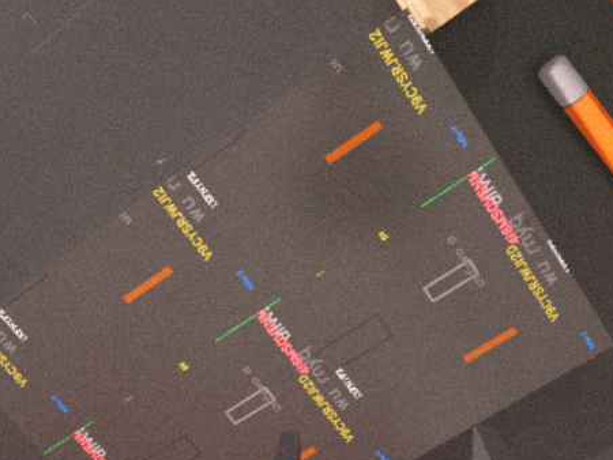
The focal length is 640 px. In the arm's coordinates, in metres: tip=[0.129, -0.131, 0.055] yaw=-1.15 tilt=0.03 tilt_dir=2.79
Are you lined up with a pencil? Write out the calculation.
Pencil: at (610, 143)
Going straight down, the gripper lands at: (369, 307)
Offset right in the picture ≈ 0.076 m
Offset up in the picture ≈ 0.045 m
Picture right, in the arm's axes = (cos(yaw), sin(yaw)) = (cos(-1.15), sin(-1.15)) = (0.408, -0.913)
Picture up, in the arm's axes = (-sin(yaw), cos(yaw)) = (0.913, 0.408)
Move = offset right × picture right + offset up × picture up = 0.076 × (0.408, -0.913) + 0.045 × (0.913, 0.408) = (0.072, -0.051) m
Target = tip + move = (0.129, -0.131) + (0.072, -0.051) = (0.201, -0.182) m
Distance to move = √(0.072² + (-0.051)²) = 0.088 m
Lined up (within 0.02 m)? 0.088 ≥ 0.02, so no
